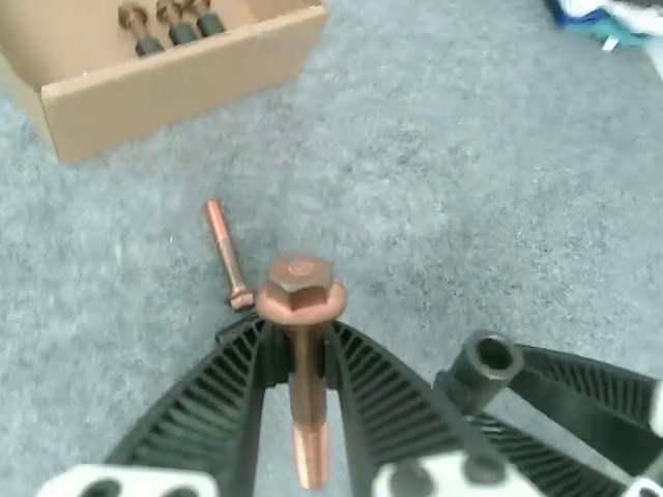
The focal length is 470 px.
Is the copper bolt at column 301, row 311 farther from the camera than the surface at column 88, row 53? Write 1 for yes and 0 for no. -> 0
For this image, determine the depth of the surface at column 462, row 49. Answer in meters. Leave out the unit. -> 0.460
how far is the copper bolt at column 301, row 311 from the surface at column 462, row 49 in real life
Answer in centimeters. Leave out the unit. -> 43.6
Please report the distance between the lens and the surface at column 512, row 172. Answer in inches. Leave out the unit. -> 16.9
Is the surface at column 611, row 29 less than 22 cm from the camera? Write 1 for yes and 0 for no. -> 0
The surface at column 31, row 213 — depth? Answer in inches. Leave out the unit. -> 10.6
